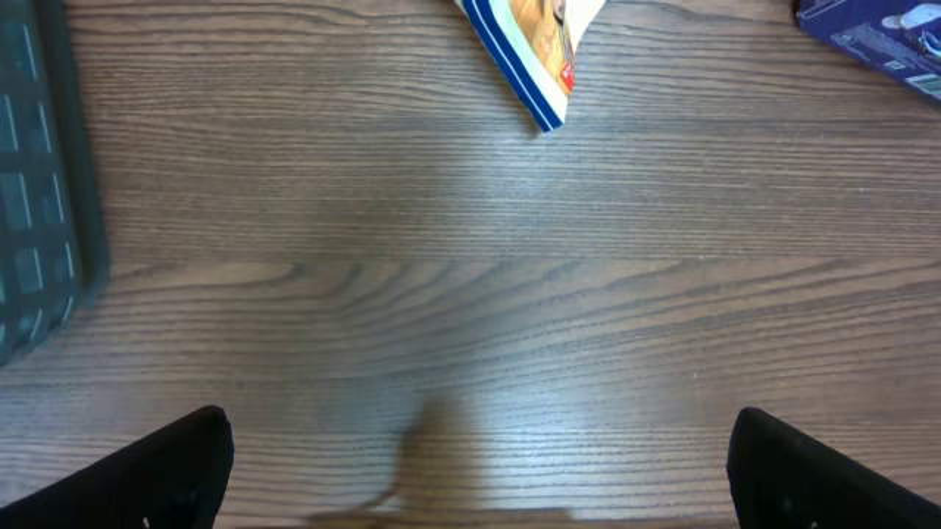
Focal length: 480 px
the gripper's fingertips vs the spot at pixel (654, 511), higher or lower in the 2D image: higher
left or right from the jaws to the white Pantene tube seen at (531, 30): right
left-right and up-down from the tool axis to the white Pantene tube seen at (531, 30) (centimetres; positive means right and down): [2.9, -7.3]
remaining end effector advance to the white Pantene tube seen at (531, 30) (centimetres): 18.9
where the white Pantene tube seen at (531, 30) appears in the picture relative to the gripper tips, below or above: above
